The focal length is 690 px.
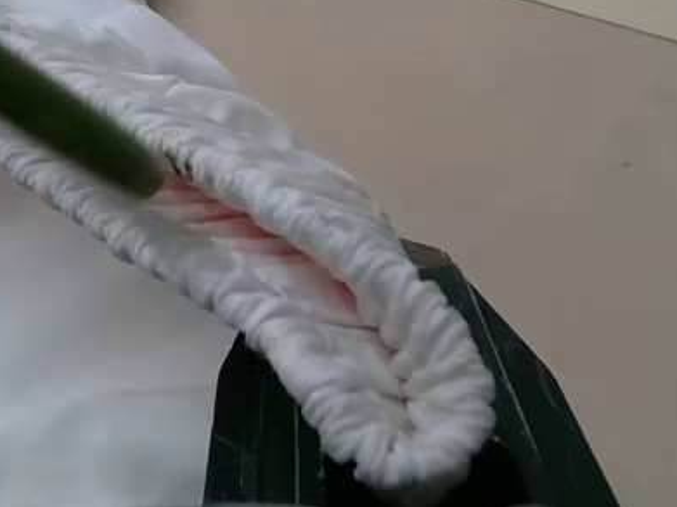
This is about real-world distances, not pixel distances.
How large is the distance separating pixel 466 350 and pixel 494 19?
0.237 m

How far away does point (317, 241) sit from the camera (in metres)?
0.066

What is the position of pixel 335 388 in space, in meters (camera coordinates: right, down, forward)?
(0.000, 0.012, 0.061)

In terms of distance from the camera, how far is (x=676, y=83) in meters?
0.252

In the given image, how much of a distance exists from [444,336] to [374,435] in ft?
0.038

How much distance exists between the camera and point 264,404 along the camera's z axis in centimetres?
6.1

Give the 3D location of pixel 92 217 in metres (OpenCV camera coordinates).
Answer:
(-0.024, -0.004, 0.066)

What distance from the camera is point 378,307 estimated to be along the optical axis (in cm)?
6.6

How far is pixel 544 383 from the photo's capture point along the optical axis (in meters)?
0.066

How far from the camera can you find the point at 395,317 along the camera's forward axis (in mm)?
66

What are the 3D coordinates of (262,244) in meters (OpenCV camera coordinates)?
(-0.008, -0.001, 0.068)

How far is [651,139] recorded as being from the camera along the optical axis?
231mm

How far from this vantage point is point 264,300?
0.064m

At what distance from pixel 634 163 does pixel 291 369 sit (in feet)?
0.636

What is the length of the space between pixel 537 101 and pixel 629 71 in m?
0.043

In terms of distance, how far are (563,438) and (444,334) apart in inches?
0.53

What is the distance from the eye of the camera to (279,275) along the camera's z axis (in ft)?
0.220

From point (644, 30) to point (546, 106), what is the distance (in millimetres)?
71
